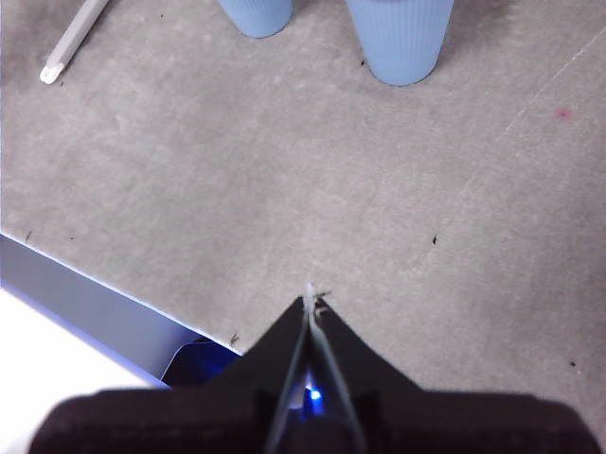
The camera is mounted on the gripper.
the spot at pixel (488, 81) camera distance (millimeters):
331
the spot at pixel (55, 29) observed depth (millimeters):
453
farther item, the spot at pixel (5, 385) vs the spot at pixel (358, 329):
spot at pixel (5, 385)
